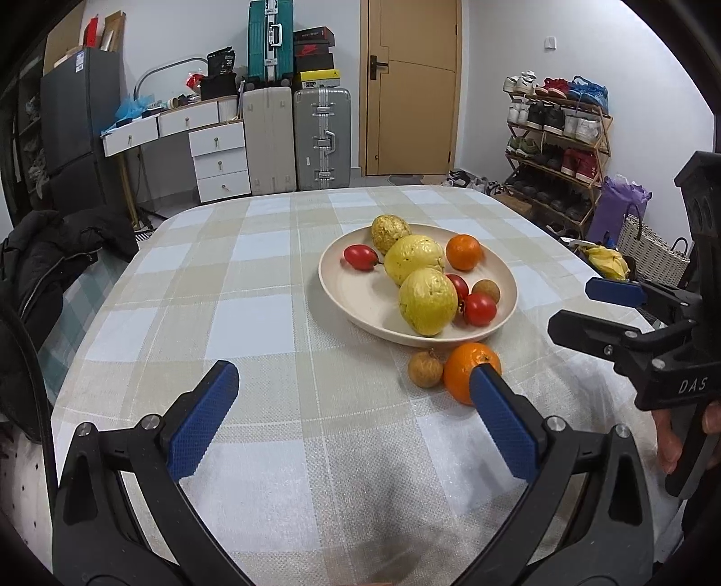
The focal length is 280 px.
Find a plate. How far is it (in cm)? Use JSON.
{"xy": [366, 298], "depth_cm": 30.8}
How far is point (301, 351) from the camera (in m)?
0.251
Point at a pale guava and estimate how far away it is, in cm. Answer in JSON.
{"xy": [426, 298], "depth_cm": 23.6}
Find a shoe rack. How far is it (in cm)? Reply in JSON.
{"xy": [569, 143], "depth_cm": 128.0}
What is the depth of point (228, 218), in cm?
48.7
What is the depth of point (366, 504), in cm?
14.1
